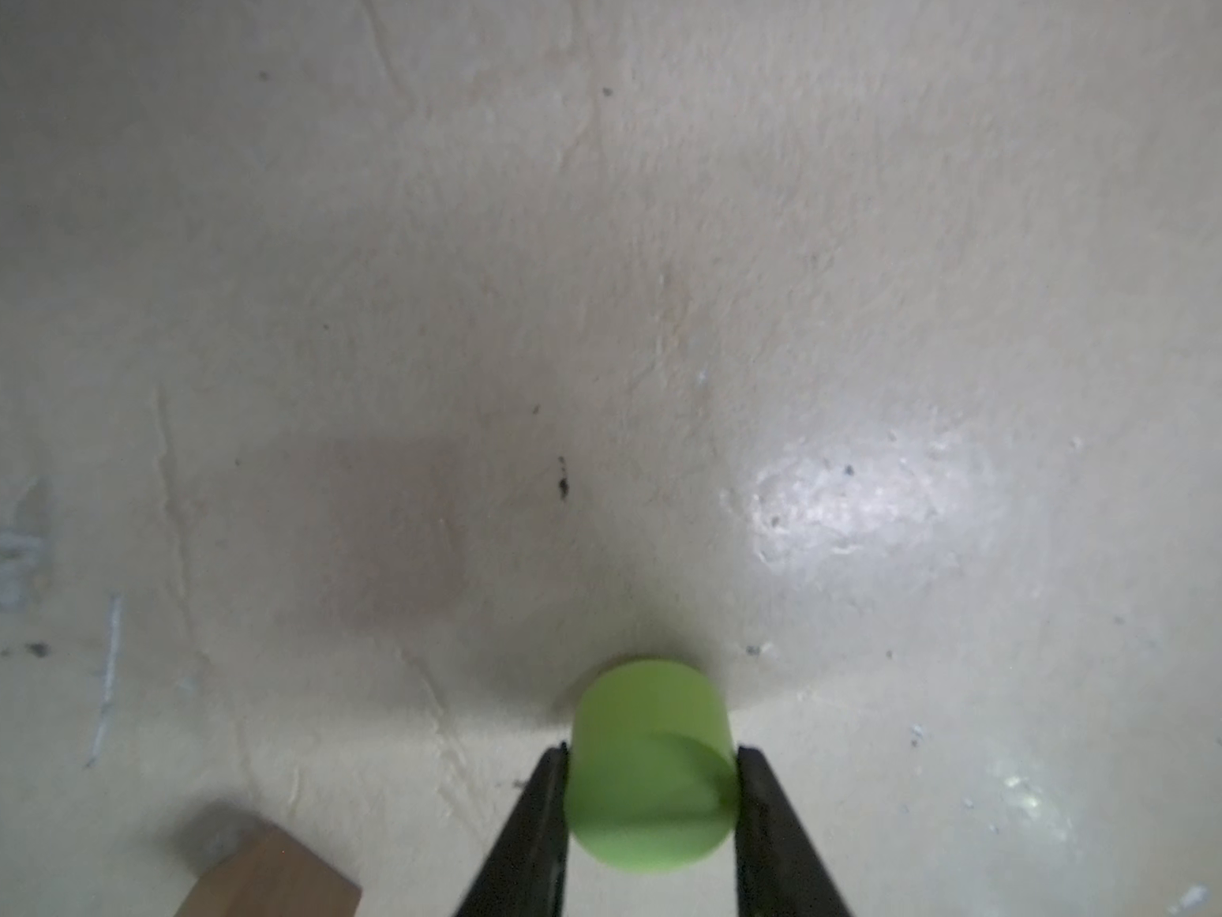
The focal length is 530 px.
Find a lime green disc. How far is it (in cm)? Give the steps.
Position in the image: (654, 793)
Edges: (569, 765), (735, 765)
Apparent span = 735 − 569 = 166 px
True span ≈ 2.7 cm
Distance = focal length × true span / apparent span = 530 × 2.7 / 166 = 8.6 cm
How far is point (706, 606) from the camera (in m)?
0.101
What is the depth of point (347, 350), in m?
0.084
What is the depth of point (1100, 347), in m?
0.089
